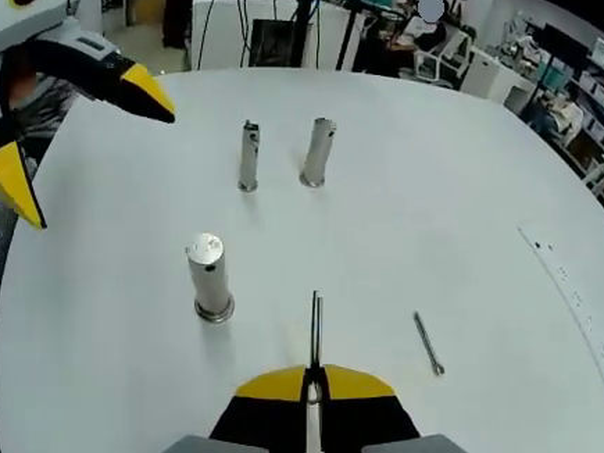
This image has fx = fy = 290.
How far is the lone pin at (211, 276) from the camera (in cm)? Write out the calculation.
True size ≈ 1.9 cm
Edge pixels: (192, 280), (227, 274)
Apparent size = √((227 - 192)² + (280 - 274)²) = 36 px
Distance = focal length · true size / apparent size = 290 · 1.9 / 36 = 15.3 cm
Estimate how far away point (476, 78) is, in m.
2.502
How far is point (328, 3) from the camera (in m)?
1.713
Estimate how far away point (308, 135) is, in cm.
34.0
